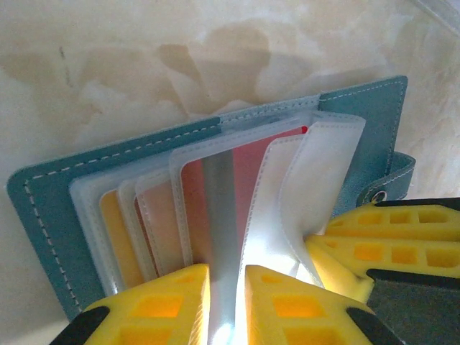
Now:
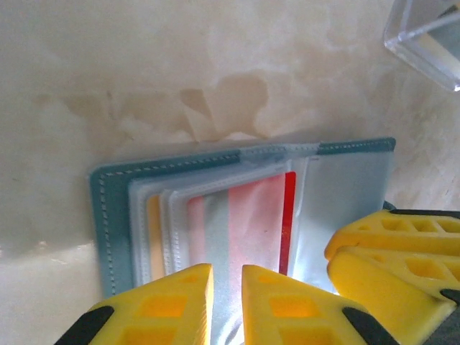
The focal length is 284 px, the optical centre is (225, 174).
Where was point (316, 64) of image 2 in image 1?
[325, 12]
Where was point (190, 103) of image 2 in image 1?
[173, 64]
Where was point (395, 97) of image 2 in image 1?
[416, 54]
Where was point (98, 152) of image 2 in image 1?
[56, 132]
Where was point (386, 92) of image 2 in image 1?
[406, 48]
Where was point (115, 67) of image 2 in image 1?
[65, 13]
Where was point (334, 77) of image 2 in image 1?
[347, 29]
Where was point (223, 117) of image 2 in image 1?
[216, 81]
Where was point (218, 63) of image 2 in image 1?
[204, 10]
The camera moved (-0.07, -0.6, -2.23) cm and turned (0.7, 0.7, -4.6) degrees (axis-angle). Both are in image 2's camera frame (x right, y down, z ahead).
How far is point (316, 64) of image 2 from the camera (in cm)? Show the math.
Same point in image 1: (325, 12)
Lens distortion: small
With the camera's turn undone = (325, 12) rotated by (-0.7, -0.7, 4.6) degrees = (333, 26)
Parallax in y = 26 - 64 = -38 px
Pixels from centre = 26 - 174 = -148 px
Depth = (focal length · move down - pixels from centre · move ahead) / parallax = (284 · (-0.6) - (-148) · (-2.23)) / (-38) = (-170.4 - 330.04) / (-38) = -500.44 / (-38) = 13.2 cm
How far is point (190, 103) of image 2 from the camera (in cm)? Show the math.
Same point in image 1: (173, 64)
Lens distortion: small
With the camera's turn undone = (173, 64) rotated by (-0.7, -0.7, 4.6) degrees = (179, 64)
Parallax in y = 64 - 103 = -39 px
Pixels from centre = 64 - 174 = -110 px
Depth = (focal length · move down - pixels from centre · move ahead) / parallax = (284 · (-0.6) - (-110) · (-2.23)) / (-39) = (-170.4 - 245.3) / (-39) = -415.7 / (-39) = 10.7 cm
